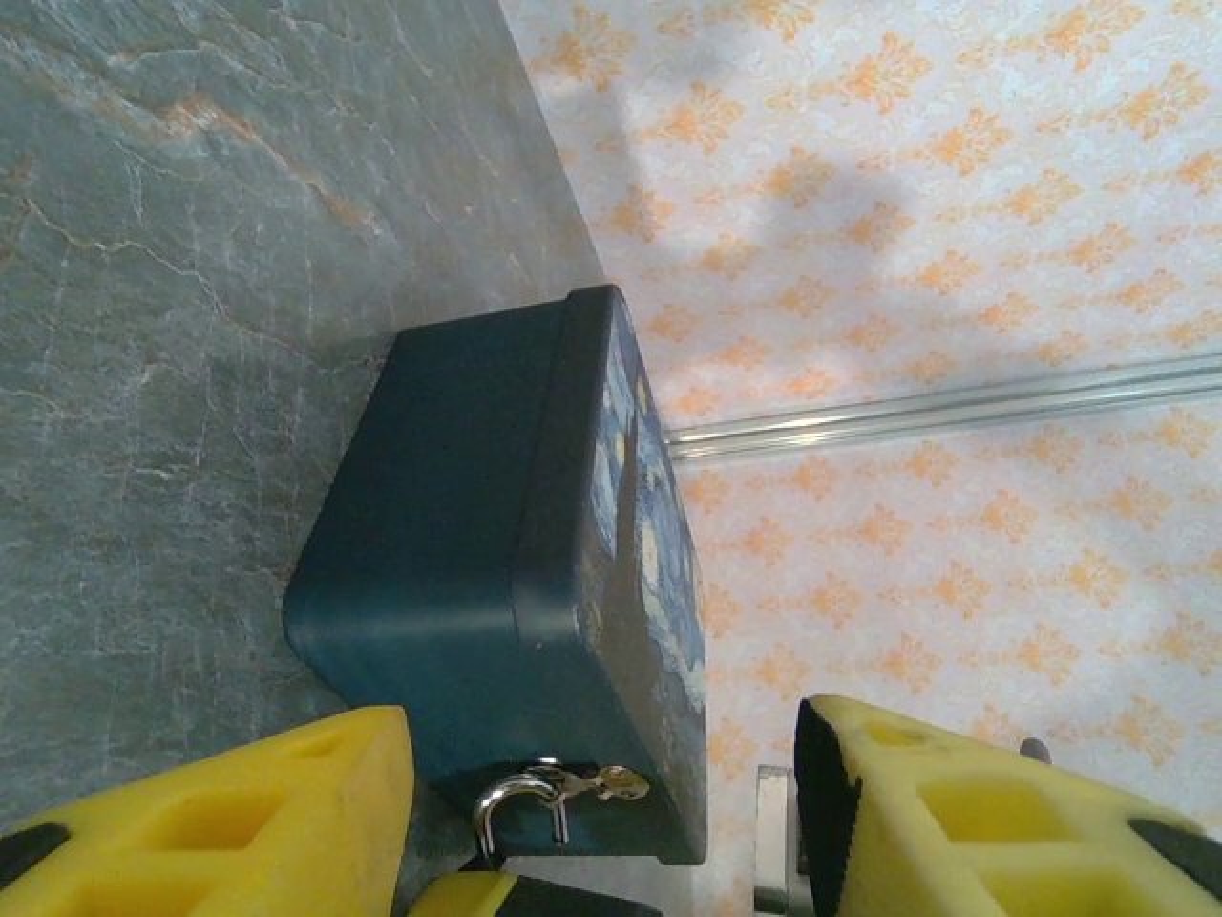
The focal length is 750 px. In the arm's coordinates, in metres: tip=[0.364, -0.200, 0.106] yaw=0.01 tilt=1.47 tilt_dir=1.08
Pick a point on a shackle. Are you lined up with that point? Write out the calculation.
Shackle: pixel (510, 803)
Where the gripper would land if it went straight down: (2, 775)
Offset right in the picture ≈ 0.130 m
Offset up in the picture ≈ 0.018 m (measured in the arm's xy plane; from this camera angle, the point appears below the landing spot)
Picture right, in the arm's axes = (cos(yaw), sin(yaw)) = (cos(0.01), sin(0.01)) = (1.000, 0.010)
Picture up, in the arm's axes = (-sin(yaw), cos(yaw)) = (-0.010, 1.000)
Move = offset right · picture right + offset up · picture up = 0.130 · (1.000, 0.010) + 0.018 · (-0.010, 1.000) = (0.130, 0.019) m
Target = tip + move = (0.364, -0.200) + (0.130, 0.019) = (0.494, -0.181) m
Length of the move = √(0.130² + 0.019²) = 0.131 m
Lined up (within 0.02 m)? 0.131 ≥ 0.02, so no
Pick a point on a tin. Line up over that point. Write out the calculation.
Tin: pixel (497, 554)
Where the gripper would land if it went straight down: (2, 775)
Offset right in the picture ≈ 0.043 m
Offset up in the picture ≈ 0.053 m
Picture right, in the arm's axes = (cos(yaw), sin(yaw)) = (cos(0.01), sin(0.01)) = (1.000, 0.010)
Picture up, in the arm's axes = (-sin(yaw), cos(yaw)) = (-0.010, 1.000)
Move = offset right · picture right + offset up · picture up = 0.043 · (1.000, 0.010) + 0.053 · (-0.010, 1.000) = (0.042, 0.053) m
Target = tip + move = (0.364, -0.200) + (0.042, 0.053) = (0.406, -0.147) m
Length of the move = √(0.042² + 0.053²) = 0.068 m
Lined up to begin with (within 0.02 m)? 0.068 ≥ 0.02, so no
